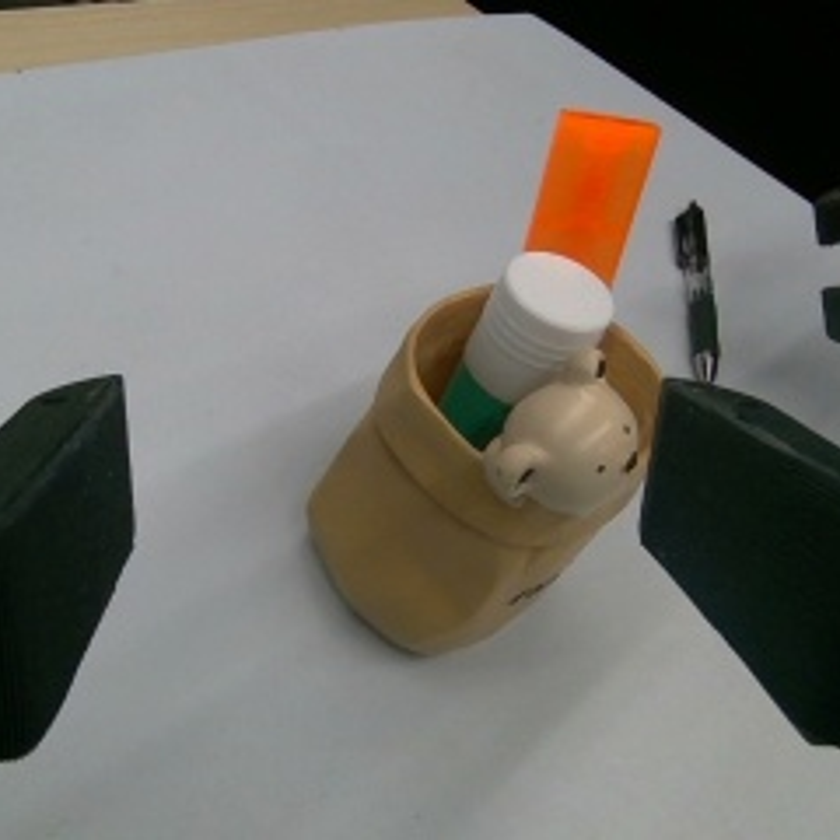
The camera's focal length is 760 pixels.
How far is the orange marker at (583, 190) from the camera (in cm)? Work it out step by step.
Physical size ≈ 2.3 cm
Edges: (545, 180), (636, 205)
Size in the image = √((636 - 545)² + (205 - 180)²) = 94 px
Depth = focal length · physical size / size in the image = 760 · 2.3 / 94 = 18.6 cm
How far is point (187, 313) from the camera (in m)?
0.284
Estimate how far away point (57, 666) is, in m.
0.083
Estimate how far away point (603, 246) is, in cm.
19.3
